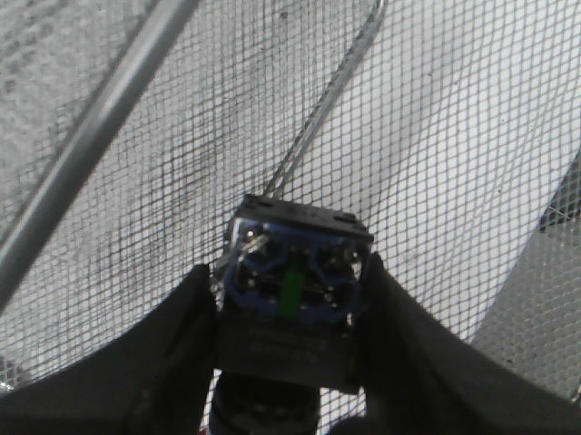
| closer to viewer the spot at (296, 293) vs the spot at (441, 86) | the spot at (296, 293) |
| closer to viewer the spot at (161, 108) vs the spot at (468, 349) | the spot at (468, 349) |
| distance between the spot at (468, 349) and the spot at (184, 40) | 21 centimeters |
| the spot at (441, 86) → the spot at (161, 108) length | 15 centimeters |
